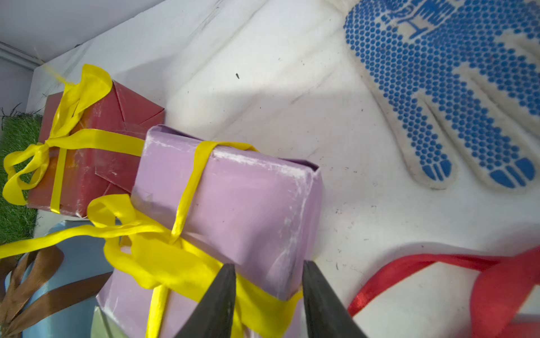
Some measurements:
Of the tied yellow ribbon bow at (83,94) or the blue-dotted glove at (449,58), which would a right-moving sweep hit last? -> the blue-dotted glove
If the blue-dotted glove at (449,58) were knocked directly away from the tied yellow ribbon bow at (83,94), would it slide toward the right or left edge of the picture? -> right
